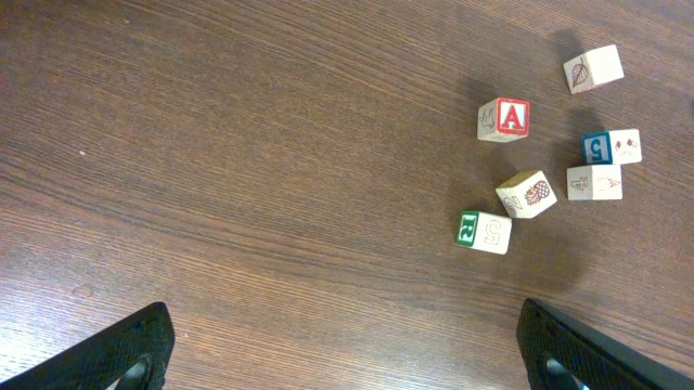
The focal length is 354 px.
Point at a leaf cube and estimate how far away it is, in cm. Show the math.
Position in the image: (593, 69)
Edges: (587, 51), (598, 85)
Apparent size = sqrt((598 - 587)^2 + (85 - 51)^2) = 36 px
Physical size ≈ 3.2 cm
Depth = focal length * physical size / apparent size = 354 * 3.2 / 36 = 31.5 cm
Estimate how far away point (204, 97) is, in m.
0.282
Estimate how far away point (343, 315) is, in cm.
29.2
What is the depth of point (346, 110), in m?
0.302
